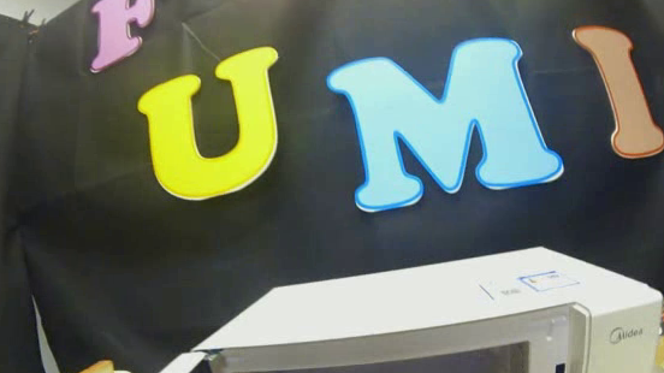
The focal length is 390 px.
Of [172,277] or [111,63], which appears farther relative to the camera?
[111,63]

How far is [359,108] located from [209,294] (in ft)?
1.516

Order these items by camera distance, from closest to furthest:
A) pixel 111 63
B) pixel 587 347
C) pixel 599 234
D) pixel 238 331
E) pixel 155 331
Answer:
pixel 587 347
pixel 238 331
pixel 599 234
pixel 155 331
pixel 111 63

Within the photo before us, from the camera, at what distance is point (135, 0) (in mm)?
843

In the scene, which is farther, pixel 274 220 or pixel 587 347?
pixel 274 220

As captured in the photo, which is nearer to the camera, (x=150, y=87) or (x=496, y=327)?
(x=496, y=327)

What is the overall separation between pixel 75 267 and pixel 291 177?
0.554 m

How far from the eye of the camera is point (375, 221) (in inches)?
24.93

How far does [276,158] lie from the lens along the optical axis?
2.242ft

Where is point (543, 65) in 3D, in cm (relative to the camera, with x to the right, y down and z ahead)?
(36.1, -26.4, 59.1)

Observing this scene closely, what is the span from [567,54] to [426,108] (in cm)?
30.4

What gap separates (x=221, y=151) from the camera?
70.7 cm

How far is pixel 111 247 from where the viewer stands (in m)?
0.725

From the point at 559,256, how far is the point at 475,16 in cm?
51.0

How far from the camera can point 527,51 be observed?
0.601 m

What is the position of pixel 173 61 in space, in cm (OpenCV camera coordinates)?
(-32.8, -32.7, 77.3)

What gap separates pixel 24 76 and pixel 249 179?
88.2cm

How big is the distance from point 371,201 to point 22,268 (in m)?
0.845

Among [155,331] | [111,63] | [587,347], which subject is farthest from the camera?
[111,63]

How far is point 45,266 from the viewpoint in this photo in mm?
743

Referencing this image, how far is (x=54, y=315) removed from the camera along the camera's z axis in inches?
28.53

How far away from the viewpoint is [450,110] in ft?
2.033

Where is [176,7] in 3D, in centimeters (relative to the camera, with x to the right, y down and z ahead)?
(-35.0, -51.7, 80.7)
